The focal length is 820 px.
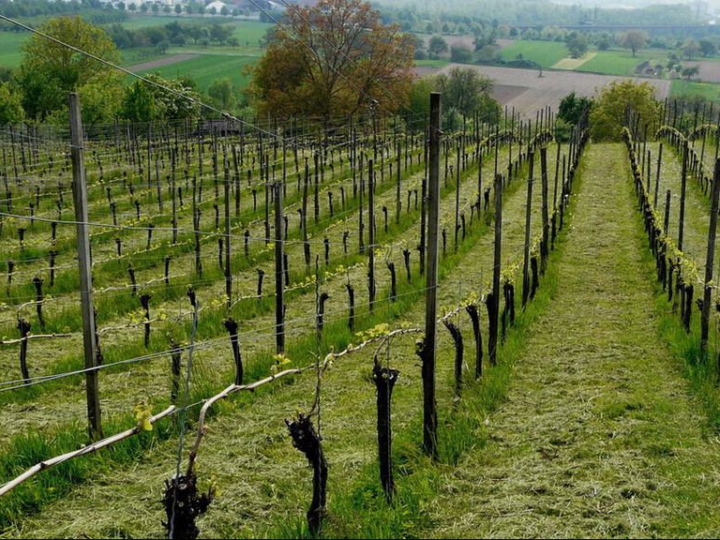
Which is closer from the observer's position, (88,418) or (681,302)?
(88,418)

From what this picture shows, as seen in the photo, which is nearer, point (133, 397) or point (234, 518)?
point (234, 518)

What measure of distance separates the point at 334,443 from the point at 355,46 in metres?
34.4

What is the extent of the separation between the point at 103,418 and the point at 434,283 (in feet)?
10.4

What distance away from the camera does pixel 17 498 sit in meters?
5.17

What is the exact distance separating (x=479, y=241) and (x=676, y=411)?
8.54m

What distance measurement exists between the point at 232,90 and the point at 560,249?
52.2 m

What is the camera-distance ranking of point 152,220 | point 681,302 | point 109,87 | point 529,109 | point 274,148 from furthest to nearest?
point 529,109
point 109,87
point 274,148
point 152,220
point 681,302

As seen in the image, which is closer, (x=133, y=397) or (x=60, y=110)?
(x=133, y=397)

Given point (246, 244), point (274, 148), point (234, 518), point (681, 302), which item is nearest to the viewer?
point (234, 518)

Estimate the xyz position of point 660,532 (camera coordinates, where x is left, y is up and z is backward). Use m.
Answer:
(-1.79, -1.57, -4.87)

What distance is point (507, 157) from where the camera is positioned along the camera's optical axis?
28931 millimetres

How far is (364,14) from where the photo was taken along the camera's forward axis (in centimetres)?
3869

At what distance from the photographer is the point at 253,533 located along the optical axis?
191 inches

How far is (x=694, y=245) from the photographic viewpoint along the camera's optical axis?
14298 millimetres

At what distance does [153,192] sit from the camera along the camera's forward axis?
19959 millimetres

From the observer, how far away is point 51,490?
5.30 m

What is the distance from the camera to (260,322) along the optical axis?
33.6ft

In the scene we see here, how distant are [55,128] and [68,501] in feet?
107

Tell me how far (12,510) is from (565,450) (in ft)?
12.6

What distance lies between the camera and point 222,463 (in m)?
5.88

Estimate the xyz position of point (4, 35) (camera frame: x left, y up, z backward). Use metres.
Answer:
(34.65, 22.88, -79.66)

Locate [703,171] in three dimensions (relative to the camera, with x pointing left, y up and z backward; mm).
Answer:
(-9207, 2651, -21896)
